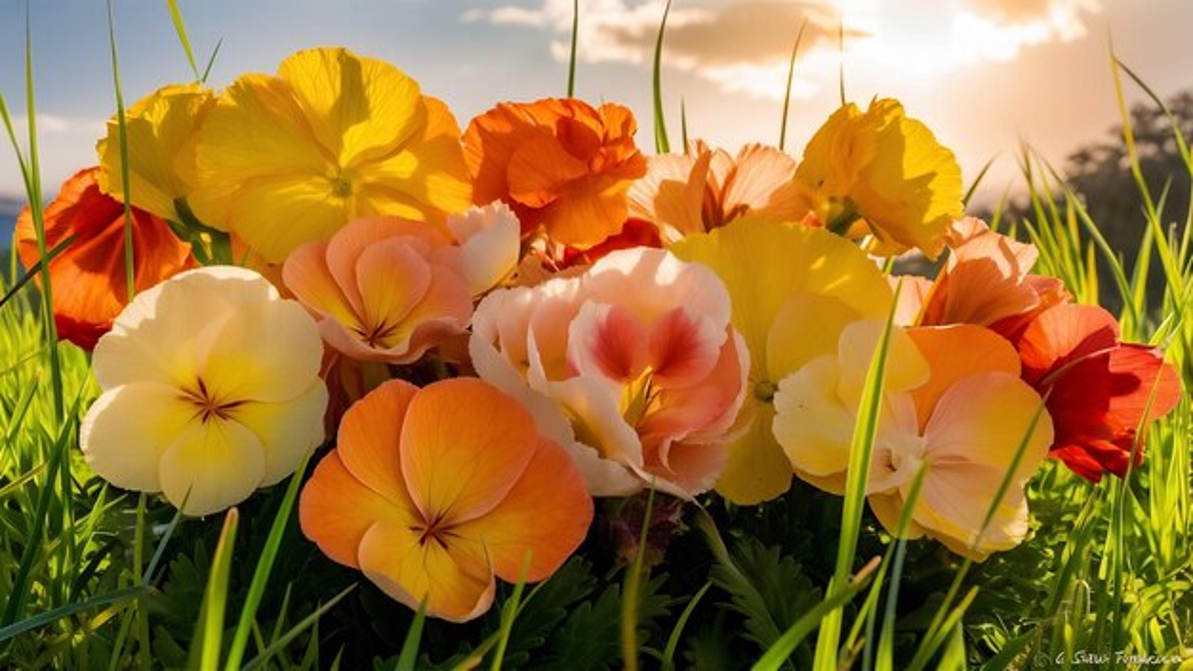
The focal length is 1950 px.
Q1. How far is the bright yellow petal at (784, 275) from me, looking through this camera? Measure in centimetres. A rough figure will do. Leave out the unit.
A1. 45

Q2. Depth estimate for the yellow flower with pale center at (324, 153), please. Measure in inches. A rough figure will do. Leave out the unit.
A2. 19

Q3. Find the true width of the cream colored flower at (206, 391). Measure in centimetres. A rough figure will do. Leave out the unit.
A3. 6

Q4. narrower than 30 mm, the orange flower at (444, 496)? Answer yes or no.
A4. no

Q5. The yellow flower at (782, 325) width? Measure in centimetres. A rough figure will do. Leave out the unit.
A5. 5

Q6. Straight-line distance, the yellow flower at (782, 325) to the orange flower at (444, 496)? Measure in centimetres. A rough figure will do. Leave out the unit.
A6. 9

